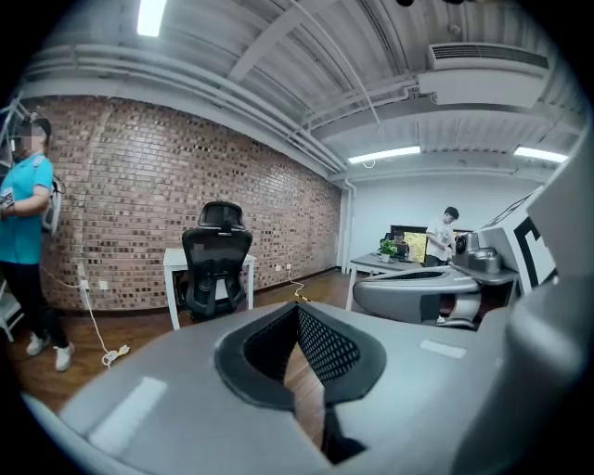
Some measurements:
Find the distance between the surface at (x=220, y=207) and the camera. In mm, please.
roughly 871 mm
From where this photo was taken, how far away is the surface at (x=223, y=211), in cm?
roughly 87.9 cm
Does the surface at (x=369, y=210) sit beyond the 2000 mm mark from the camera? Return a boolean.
true
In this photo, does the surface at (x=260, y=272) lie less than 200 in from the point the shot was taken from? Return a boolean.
true
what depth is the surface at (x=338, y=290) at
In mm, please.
roughly 2381 mm
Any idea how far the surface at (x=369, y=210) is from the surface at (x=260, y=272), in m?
roughly 2.951 m
